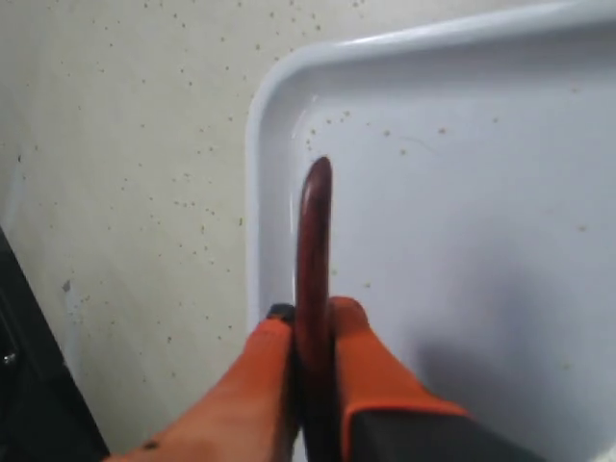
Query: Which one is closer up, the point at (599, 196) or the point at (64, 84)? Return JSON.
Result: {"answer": "point at (599, 196)"}
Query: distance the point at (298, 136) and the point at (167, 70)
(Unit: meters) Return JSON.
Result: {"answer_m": 0.104}
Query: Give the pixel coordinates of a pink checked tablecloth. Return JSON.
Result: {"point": null}
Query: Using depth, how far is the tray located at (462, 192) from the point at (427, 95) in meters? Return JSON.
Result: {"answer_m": 0.033}
